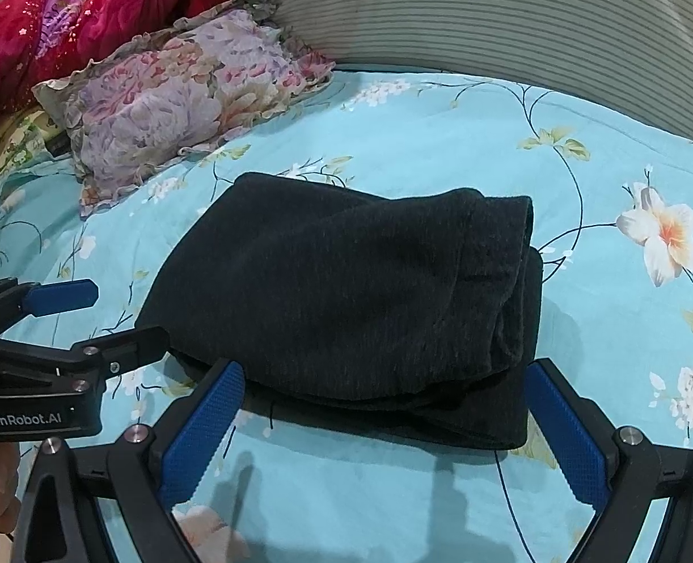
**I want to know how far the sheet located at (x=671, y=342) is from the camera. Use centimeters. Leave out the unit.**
16.2

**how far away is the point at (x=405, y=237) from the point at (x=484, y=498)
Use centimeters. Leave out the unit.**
14.4

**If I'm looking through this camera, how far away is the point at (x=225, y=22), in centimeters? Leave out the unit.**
41.7

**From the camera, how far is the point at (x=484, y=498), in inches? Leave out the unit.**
5.7

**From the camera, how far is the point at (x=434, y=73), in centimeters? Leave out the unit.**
39.4

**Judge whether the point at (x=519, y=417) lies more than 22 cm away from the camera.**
No

